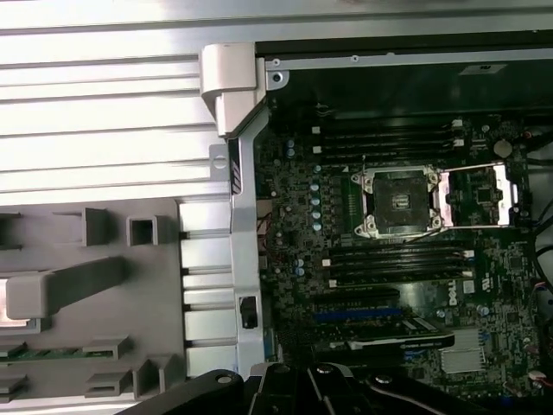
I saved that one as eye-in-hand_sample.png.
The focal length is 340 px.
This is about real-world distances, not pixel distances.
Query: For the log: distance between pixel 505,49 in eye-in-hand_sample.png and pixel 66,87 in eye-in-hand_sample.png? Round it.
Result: Approximately 42 cm.
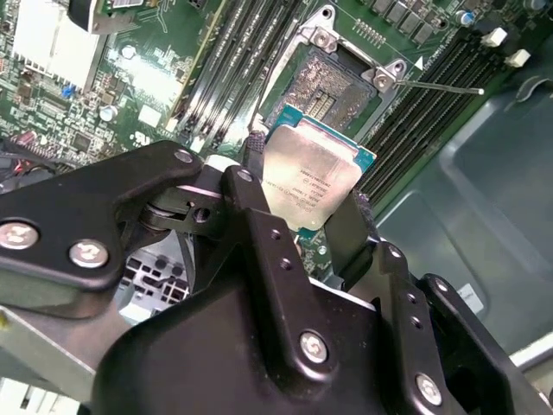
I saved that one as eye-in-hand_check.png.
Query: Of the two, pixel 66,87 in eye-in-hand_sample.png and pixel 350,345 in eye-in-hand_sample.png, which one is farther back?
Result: Pixel 66,87 in eye-in-hand_sample.png.
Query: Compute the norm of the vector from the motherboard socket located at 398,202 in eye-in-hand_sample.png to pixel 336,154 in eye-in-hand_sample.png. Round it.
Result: Approximately 8 cm.
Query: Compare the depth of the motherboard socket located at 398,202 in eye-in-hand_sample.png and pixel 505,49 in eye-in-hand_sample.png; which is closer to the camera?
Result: Pixel 505,49 in eye-in-hand_sample.png.
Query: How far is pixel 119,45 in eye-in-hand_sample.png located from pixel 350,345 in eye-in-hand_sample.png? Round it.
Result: Approximately 40 cm.
